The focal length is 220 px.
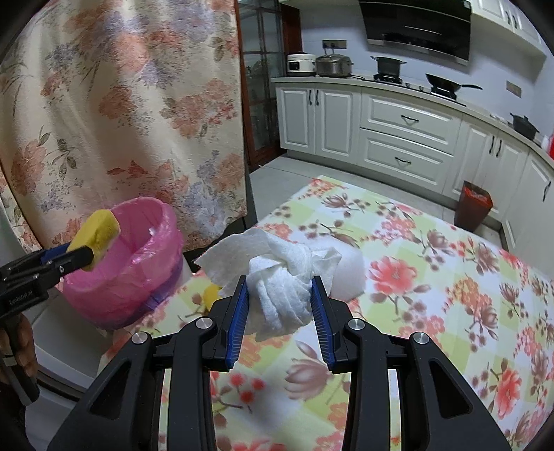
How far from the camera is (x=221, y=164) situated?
58.8 cm

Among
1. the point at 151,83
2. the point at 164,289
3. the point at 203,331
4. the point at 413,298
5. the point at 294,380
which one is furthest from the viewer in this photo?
the point at 151,83

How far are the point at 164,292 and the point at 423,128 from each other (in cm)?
159.4

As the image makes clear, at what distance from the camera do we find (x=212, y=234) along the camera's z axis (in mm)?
597

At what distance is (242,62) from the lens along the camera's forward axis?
1.41 meters

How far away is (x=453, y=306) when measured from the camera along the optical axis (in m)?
0.22

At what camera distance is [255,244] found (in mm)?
115

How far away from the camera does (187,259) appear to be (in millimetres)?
567

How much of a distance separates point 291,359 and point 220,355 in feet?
0.61

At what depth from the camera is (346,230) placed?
359mm

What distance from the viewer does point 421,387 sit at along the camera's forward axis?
3.9cm

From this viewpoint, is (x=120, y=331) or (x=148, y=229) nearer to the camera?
(x=120, y=331)

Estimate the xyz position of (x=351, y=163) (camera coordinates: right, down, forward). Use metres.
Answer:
(0.595, -0.504, 1.632)

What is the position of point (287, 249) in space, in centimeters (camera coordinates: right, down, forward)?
(0.5, 1.3, 11.3)

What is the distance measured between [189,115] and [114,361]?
530 mm

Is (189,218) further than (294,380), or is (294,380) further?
(189,218)

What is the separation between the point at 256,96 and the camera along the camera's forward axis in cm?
178.3

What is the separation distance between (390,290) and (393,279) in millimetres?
19

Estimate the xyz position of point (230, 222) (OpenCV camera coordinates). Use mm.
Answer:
(-151, -9, 697)

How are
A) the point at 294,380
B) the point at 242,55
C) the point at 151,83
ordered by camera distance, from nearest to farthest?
the point at 294,380
the point at 151,83
the point at 242,55

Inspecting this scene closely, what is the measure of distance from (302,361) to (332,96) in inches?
65.66

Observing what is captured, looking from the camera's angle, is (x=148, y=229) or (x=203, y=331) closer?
(x=203, y=331)

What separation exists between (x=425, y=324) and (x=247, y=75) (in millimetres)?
2078
